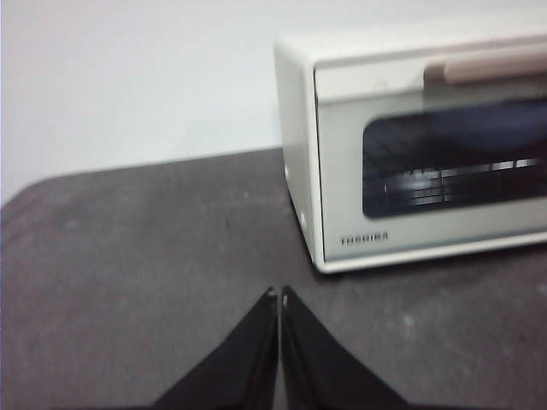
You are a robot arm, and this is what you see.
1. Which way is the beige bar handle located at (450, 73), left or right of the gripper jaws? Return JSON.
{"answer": "right"}
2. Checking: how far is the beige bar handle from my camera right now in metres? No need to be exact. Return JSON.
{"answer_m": 0.24}
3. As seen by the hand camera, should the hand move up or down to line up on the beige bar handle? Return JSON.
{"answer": "up"}
